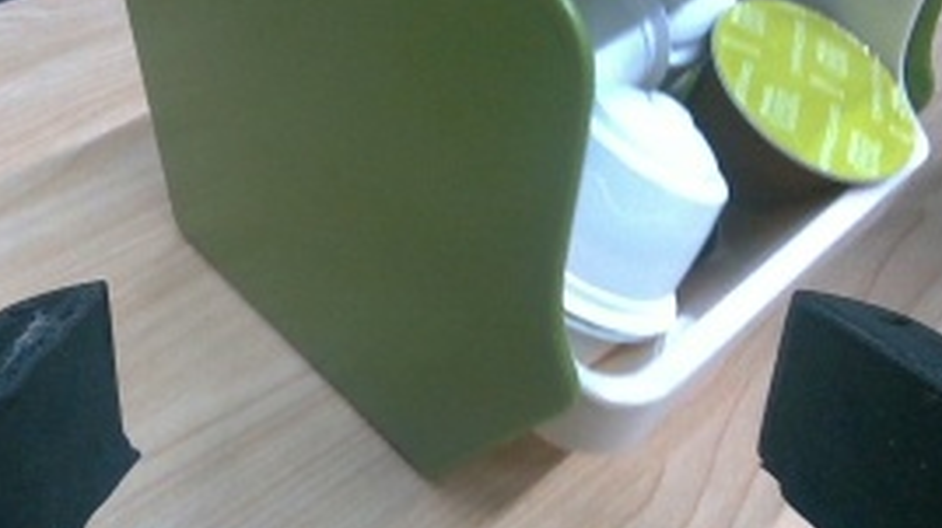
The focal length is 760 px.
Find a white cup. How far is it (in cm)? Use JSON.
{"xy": [653, 190], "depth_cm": 13.5}
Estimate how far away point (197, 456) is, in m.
0.191
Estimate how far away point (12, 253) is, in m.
0.238
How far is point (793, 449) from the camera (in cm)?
8.0
